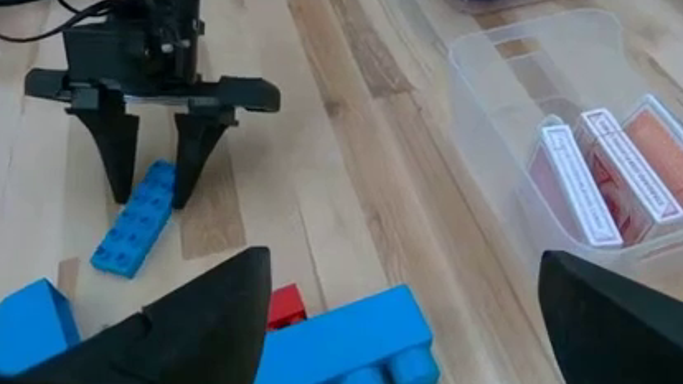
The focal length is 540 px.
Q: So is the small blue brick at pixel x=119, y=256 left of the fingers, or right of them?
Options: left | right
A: left
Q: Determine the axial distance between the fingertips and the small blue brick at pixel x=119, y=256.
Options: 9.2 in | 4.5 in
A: 9.2 in
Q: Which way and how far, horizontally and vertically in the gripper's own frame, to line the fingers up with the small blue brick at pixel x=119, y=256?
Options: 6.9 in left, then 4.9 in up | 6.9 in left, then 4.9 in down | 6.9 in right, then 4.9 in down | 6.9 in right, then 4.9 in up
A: 6.9 in left, then 4.9 in down
